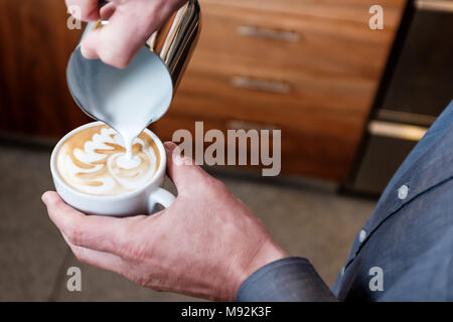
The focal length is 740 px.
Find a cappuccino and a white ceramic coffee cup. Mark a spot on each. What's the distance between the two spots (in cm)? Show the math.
Cappuccino: pixel (107, 162), depth: about 69.3 cm
White ceramic coffee cup: pixel (119, 200), depth: about 64.6 cm
Gap in the image plane: about 3.8 cm
Depth gap = 69.3 - 64.6 = 4.7 cm
Total distance = sqrt(gap in the image plane^2 + depth gap^2) = sqrt(3.8^2 + 4.7^2) = 6.0 cm
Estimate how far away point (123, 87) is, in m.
0.645
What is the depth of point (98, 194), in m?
0.659
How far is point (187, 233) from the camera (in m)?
0.628
